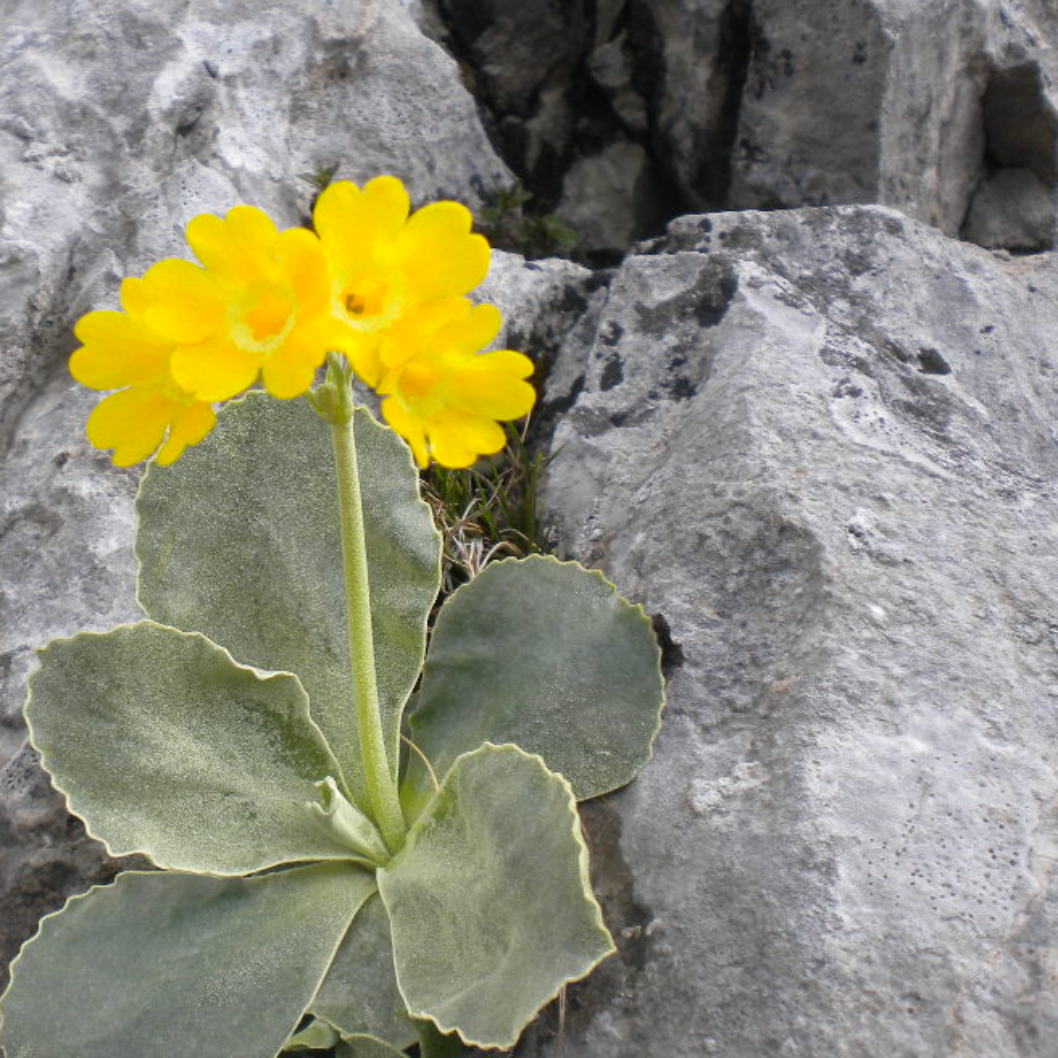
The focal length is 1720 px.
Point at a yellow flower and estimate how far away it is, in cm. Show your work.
Position in the image: (391, 262)
Opposite edges: (342, 349), (433, 202)
Size in pixels = sqrt((433 - 342)^2 + (349 - 202)^2) = 173 px
True size ≈ 2.3 cm
Depth = focal length * true size / size in pixels = 1720 * 2.3 / 173 = 22.9 cm
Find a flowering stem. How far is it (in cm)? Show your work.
Position in the image: (358, 608)
Opposite edges: (334, 355), (392, 850)
Size in pixels = sqrt((392 - 334)^2 + (850 - 355)^2) = 498 px
True size ≈ 7.7 cm
Depth = focal length * true size / size in pixels = 1720 * 7.7 / 498 = 26.6 cm
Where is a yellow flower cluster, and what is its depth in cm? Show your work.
Position in the image: (307, 320)
Opposite edges: (73, 355), (495, 313)
Size in pixels = sqrt((495 - 73)^2 + (355 - 313)^2) = 424 px
True size ≈ 5.7 cm
Depth = focal length * true size / size in pixels = 1720 * 5.7 / 424 = 23.1 cm
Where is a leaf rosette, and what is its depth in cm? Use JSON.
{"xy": [291, 797], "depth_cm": 28.2}
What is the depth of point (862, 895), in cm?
24.4
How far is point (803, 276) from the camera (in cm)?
32.9
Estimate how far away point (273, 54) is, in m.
0.401
